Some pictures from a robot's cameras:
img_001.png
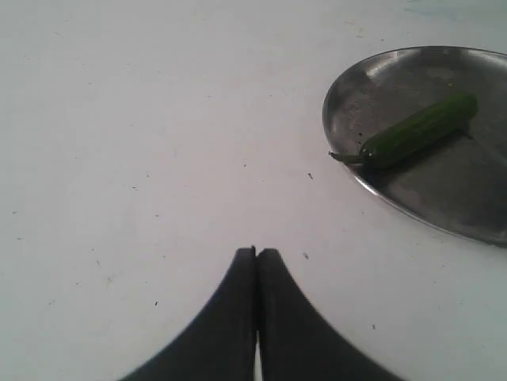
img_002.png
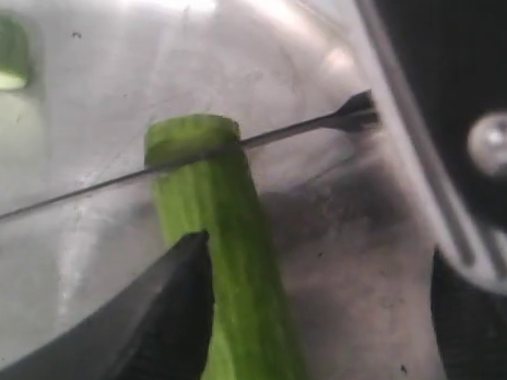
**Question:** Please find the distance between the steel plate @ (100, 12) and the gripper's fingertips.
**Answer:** around 12.3 centimeters

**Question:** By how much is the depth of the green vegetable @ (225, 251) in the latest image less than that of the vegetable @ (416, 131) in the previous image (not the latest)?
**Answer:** 18.0 centimeters

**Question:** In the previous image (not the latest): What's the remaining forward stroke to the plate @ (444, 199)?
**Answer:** around 15.5 centimeters

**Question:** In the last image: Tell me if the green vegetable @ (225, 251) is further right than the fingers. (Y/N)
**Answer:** N

